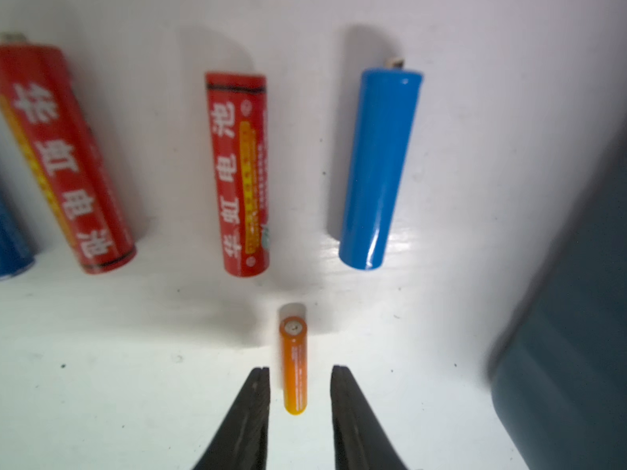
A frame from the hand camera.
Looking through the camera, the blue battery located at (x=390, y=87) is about 6 centimeters away.
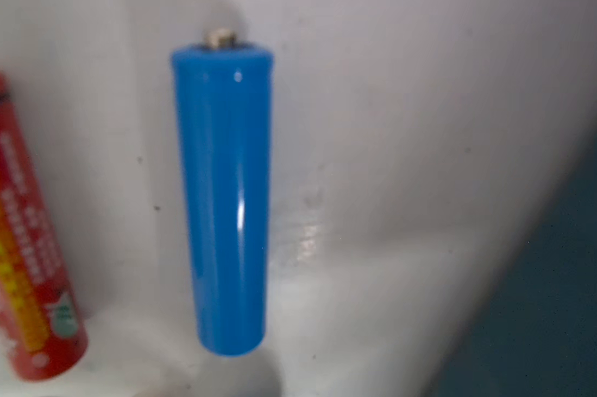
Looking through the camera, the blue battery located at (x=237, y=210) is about 5 centimeters away.
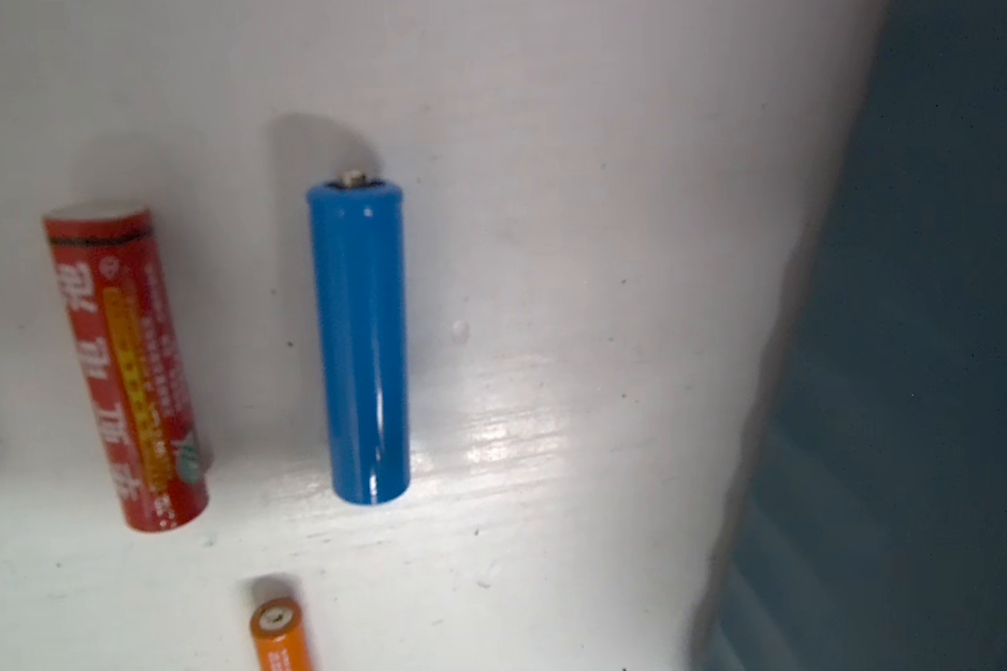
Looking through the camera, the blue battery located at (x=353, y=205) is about 8 centimeters away.
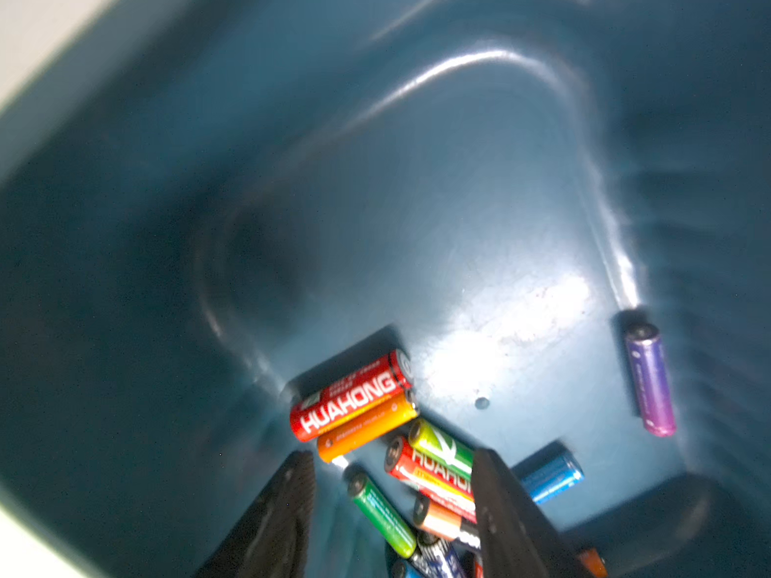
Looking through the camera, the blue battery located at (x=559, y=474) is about 14 centimeters away.
